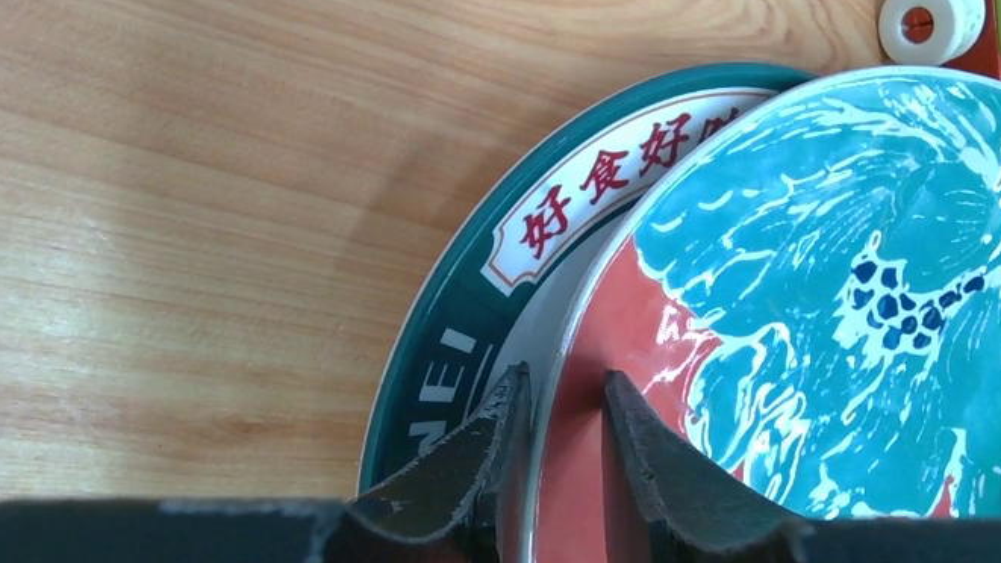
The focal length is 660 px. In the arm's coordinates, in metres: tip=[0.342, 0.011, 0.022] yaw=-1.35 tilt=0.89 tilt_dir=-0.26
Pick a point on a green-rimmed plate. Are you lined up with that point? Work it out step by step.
Green-rimmed plate: pixel (444, 315)
Spot straight below the gripper: (569, 382)
Error right in the image ≈ -0.031 m
Error up in the image ≈ 0.018 m
Image right, in the arm's axes = (cos(yaw), sin(yaw)) = (cos(-1.35), sin(-1.35)) = (0.219, -0.976)
Image up, in the arm's axes = (-sin(yaw), cos(yaw)) = (0.976, 0.219)
Move = error right * image right + error up * image up = -0.031 * (0.219, -0.976) + 0.018 * (0.976, 0.219) = (0.011, 0.034) m
New position = tip + move = (0.342, 0.011) + (0.011, 0.034) = (0.353, 0.045) m
Length of the move = sqrt(0.011^2 + 0.034^2) = 0.036 m
Lined up (within 0.02 m)? 0.036 >= 0.02, so no
